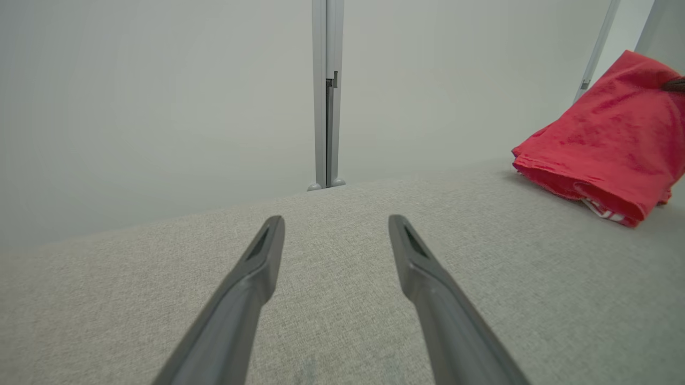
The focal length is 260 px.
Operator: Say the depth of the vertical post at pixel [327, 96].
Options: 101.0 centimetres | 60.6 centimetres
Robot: 60.6 centimetres
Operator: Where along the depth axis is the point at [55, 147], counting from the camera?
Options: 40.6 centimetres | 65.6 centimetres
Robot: 40.6 centimetres
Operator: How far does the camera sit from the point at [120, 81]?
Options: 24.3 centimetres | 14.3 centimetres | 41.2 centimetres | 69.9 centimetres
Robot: 41.2 centimetres
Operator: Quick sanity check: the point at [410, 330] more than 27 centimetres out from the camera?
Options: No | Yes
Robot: No
